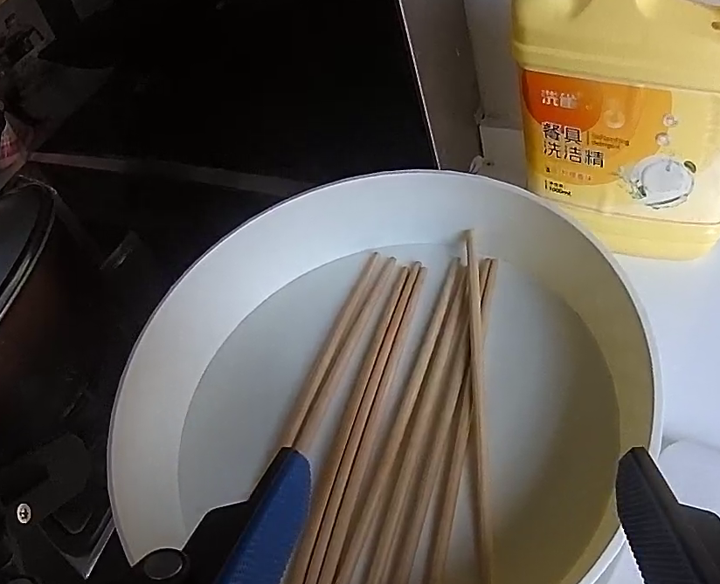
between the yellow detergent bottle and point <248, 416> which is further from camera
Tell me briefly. Point <248, 416>, by depth.
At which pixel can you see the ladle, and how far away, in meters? This image doesn't seem to have a ladle in it.
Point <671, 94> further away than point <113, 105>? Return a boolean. false
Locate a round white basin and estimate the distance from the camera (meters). <147, 402>, 0.30m
